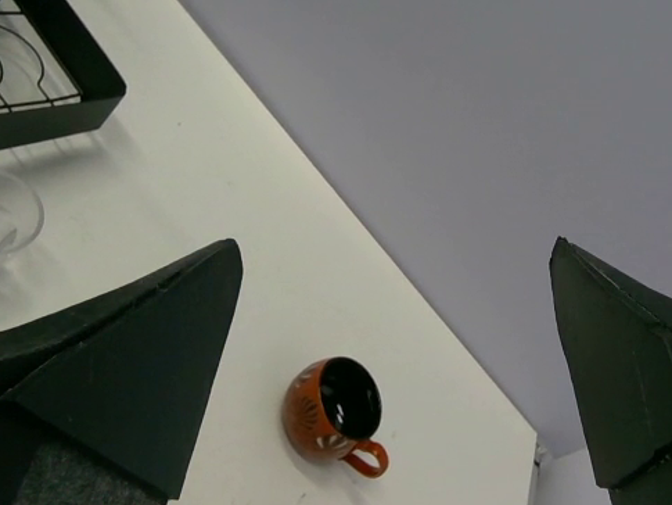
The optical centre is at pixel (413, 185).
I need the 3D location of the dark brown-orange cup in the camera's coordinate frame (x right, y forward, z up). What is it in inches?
(-2.9, 17.4, -7.6)
